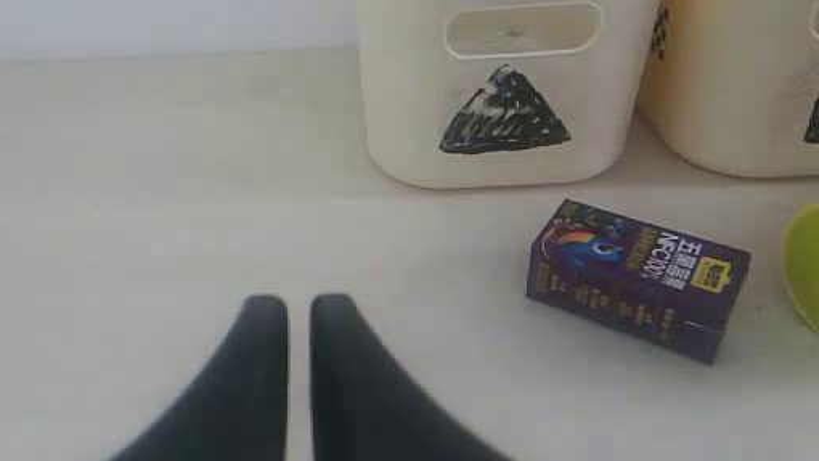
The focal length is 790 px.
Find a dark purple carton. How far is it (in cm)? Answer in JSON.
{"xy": [664, 285], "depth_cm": 35.6}
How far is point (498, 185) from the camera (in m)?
0.48
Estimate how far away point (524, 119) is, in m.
0.45
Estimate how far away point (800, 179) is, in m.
0.47
